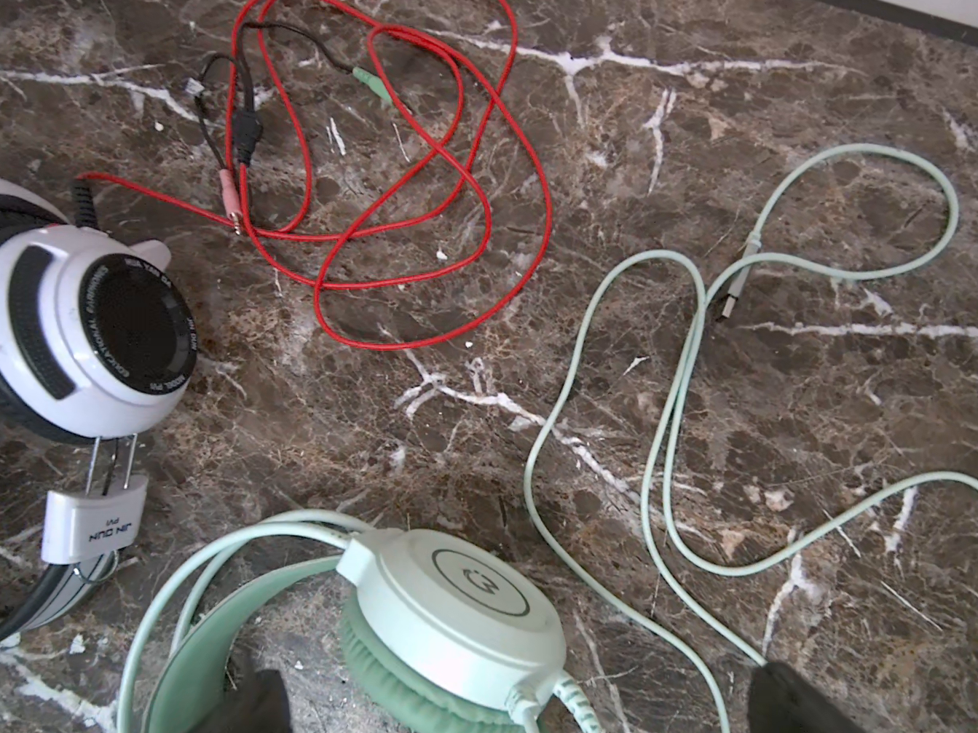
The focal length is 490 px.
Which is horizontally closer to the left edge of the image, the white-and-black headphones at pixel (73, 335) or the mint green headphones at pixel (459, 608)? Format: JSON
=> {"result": "the white-and-black headphones"}
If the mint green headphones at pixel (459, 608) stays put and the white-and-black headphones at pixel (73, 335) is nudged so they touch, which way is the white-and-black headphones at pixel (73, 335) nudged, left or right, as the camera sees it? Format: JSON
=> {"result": "right"}
